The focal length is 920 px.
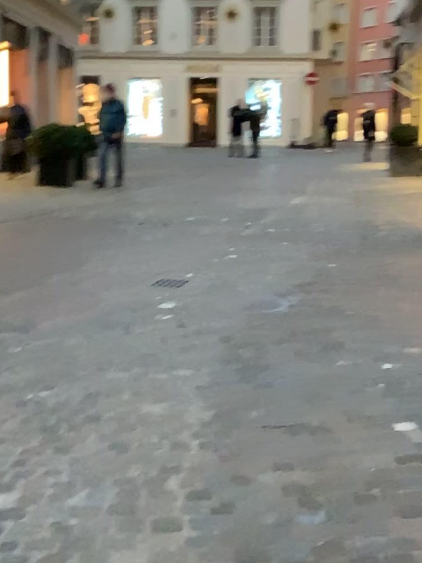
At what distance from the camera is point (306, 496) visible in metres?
2.99

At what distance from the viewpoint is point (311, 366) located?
445cm

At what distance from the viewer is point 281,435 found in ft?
11.6

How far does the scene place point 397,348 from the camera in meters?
4.69

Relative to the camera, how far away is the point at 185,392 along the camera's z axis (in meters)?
4.10

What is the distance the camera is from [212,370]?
4417mm

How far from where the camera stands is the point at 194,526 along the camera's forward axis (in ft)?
9.21

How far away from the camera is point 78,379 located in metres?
4.30
